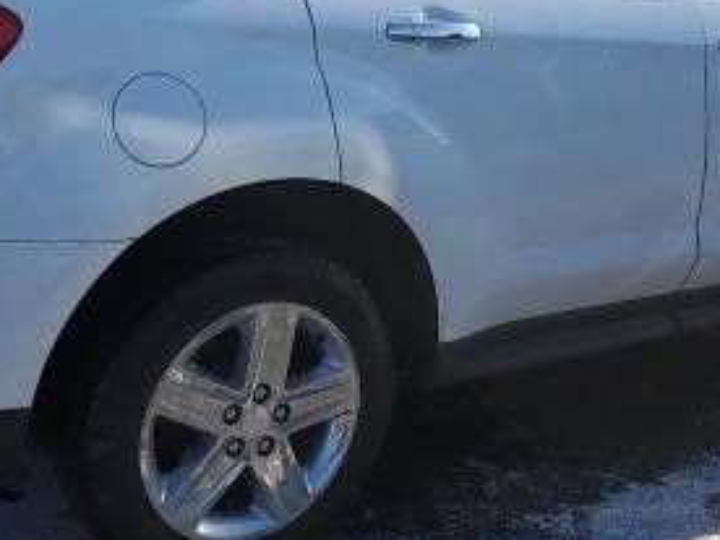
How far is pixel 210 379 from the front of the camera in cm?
297

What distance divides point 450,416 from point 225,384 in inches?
50.4

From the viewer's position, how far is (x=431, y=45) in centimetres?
307

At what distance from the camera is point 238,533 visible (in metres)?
3.14

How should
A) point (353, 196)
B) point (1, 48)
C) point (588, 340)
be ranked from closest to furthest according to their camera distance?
1. point (1, 48)
2. point (353, 196)
3. point (588, 340)

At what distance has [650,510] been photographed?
12.0ft

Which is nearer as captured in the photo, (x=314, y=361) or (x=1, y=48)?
(x=1, y=48)

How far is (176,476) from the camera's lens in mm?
3017

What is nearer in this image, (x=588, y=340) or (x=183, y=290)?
(x=183, y=290)

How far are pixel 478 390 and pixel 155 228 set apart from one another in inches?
70.9

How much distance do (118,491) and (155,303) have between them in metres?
0.40

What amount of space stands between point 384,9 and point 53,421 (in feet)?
3.68

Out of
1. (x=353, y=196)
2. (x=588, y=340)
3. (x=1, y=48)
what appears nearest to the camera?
(x=1, y=48)

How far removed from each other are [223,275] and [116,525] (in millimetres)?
560

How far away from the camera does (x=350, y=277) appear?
3107 millimetres

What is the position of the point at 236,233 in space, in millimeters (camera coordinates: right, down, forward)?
(-263, -79, 2979)

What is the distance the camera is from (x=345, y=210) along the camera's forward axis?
3.11 meters

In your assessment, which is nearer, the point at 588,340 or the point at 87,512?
the point at 87,512

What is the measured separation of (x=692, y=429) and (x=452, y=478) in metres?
0.84

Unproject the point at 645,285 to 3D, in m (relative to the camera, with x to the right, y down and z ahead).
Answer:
(0.77, 0.04, 3.75)

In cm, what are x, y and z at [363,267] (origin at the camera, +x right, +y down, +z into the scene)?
(1, -1, 324)

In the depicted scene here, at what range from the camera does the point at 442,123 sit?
3.10 meters

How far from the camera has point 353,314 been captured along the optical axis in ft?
10.2
